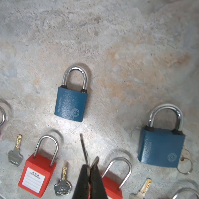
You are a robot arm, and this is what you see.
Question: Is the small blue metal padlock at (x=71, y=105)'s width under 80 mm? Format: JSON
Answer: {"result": true}

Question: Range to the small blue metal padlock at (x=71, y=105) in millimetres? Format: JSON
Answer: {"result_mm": 135}

